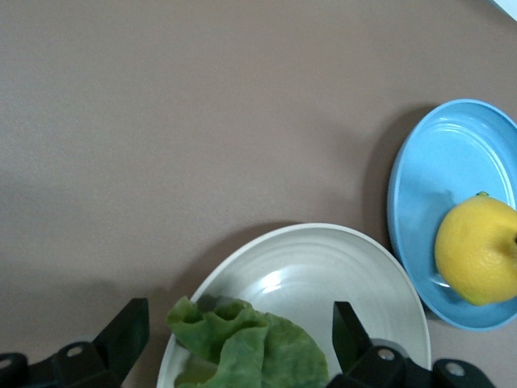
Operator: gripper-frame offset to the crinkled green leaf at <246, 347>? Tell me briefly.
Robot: The move is 0.2 cm right, 2.1 cm down and 0.6 cm forward.
